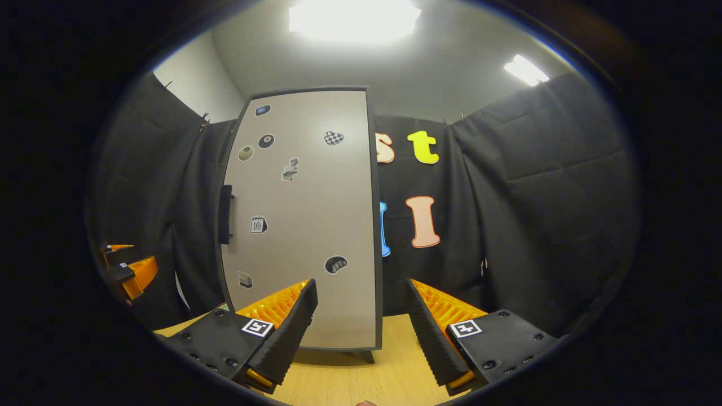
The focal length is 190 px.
- dist the point at (465, 324) to the point at (229, 208), in meters? Number only.
= 0.448
- How far away does the point at (434, 315) sit from the point where this was shot, in meters? Number only.
= 0.088
- From this vantage point, how far off is the point at (452, 278), in meters? Number only.
= 0.807
- Who's farther from the camera here, the point at (465, 324) or the point at (371, 150)?
= point at (371, 150)
- what is distance of the point at (229, 208) to the camera
Answer in meters. Number only.
= 0.329
- What is the direct line distance between the point at (329, 212) and the point at (434, 315), in meters? Number only.
= 0.302
- am i right that the point at (428, 142) is further from camera than the point at (329, 212)
Answer yes or no.
= Yes.
- Report the point-to-point distance between the point at (452, 278) and the point at (371, 150). Answer in meters. Number only.
= 0.847
